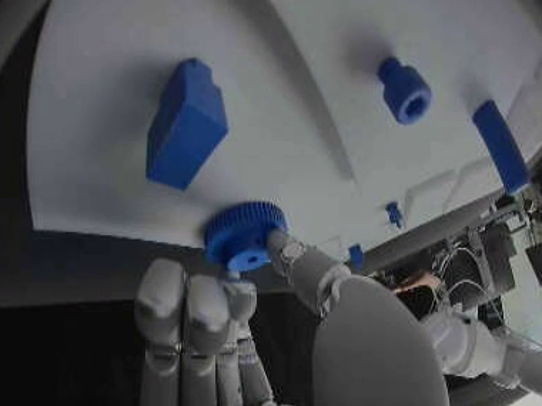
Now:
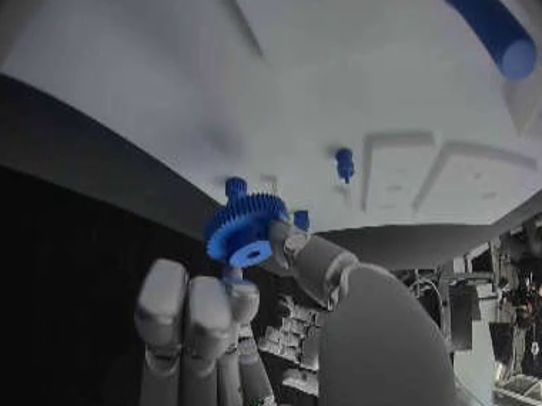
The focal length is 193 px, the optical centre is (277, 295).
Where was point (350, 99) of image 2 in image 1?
[399, 177]
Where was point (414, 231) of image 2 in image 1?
[442, 218]
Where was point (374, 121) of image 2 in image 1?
[414, 181]
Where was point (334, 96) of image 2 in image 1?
[390, 180]
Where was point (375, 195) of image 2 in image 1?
[413, 217]
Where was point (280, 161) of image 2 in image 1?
[345, 226]
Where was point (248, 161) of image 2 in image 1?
[322, 234]
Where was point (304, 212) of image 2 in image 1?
[358, 247]
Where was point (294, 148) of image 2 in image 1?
[357, 215]
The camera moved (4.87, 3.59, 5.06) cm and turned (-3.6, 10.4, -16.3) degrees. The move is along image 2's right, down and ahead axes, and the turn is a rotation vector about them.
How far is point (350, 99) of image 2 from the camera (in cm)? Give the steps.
Same point in image 1: (399, 177)
Lens distortion: too large to triangulate
Depth ≈ 8.4 cm
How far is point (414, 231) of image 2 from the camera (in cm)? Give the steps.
Same point in image 1: (442, 218)
Lens distortion: too large to triangulate
Depth ≈ 26.6 cm
